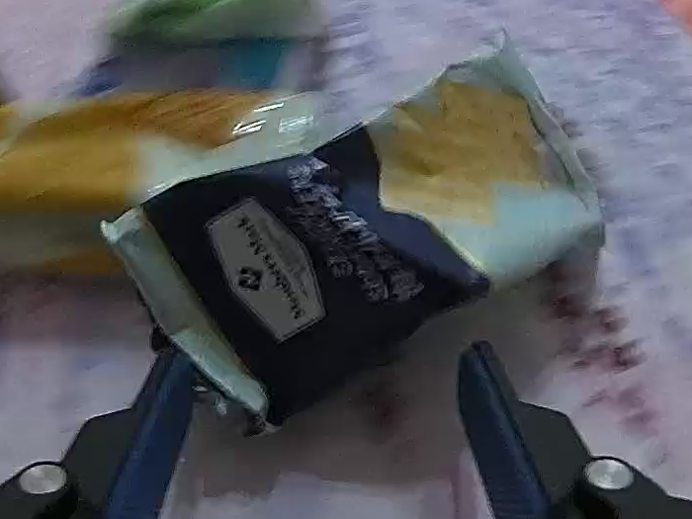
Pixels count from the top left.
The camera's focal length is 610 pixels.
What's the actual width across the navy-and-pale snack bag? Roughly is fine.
0.04 meters
